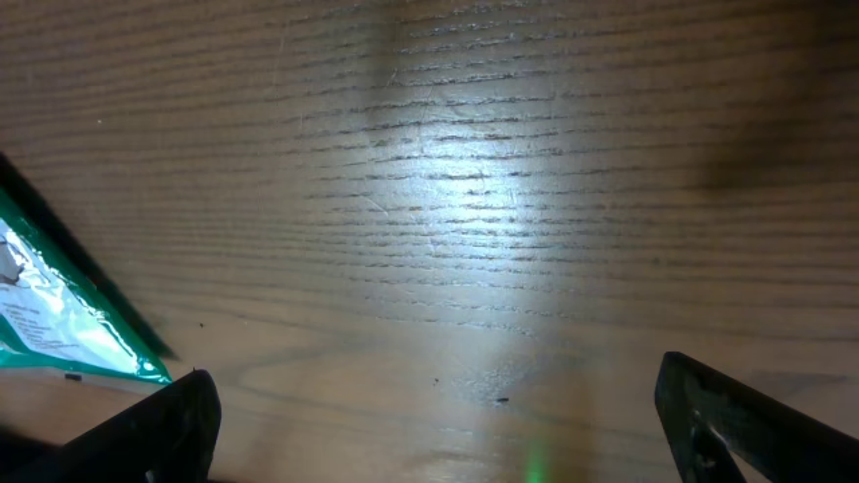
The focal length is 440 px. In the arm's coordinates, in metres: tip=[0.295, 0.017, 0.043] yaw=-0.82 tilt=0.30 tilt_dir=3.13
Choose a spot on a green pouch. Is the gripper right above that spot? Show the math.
Green pouch: at (67, 333)
Spot straight below the gripper: (463, 246)
Offset right in the image ≈ -0.179 m
Offset up in the image ≈ -0.072 m
Image right, in the arm's axes = (cos(yaw), sin(yaw)) = (cos(-0.82), sin(-0.82)) = (0.682, -0.731)
Image up, in the arm's axes = (-sin(yaw), cos(yaw)) = (0.731, 0.682)
Move = offset right × image right + offset up × image up = -0.179 × (0.682, -0.731) + (-0.072) × (0.731, 0.682) = (-0.175, 0.082) m
Goal = tip + move = (0.295, 0.017) + (-0.175, 0.082) = (0.120, 0.099) m
Distance to move = √((-0.175)² + 0.082²) = 0.193 m
Lined up (within 0.02 m)? 0.193 ≥ 0.02, so no
